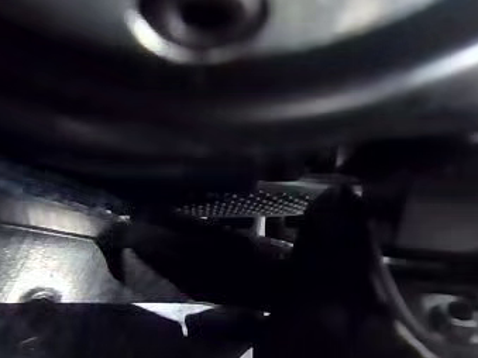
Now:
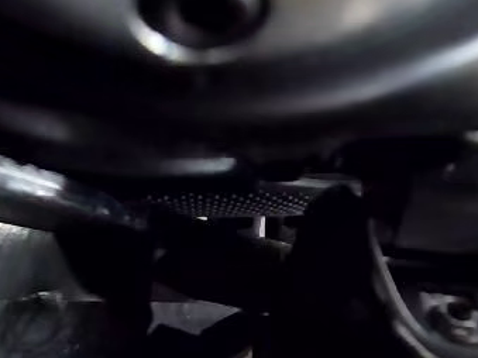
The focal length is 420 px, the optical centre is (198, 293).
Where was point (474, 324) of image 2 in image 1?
on the gripper
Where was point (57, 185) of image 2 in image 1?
moved
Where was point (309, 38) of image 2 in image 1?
moved
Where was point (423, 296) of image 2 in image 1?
on the gripper
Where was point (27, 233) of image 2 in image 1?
moved
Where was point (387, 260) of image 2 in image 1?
on the gripper
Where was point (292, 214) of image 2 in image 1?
on the gripper
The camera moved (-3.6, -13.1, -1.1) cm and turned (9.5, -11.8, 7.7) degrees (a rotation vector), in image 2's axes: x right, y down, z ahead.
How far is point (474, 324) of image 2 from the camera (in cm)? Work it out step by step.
In image 1: it moves with the camera, so can't triangulate
Depth ≈ 4.9 cm
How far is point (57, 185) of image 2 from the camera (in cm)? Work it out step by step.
In image 1: it moved, so can't triangulate
Depth ≈ 6.8 cm
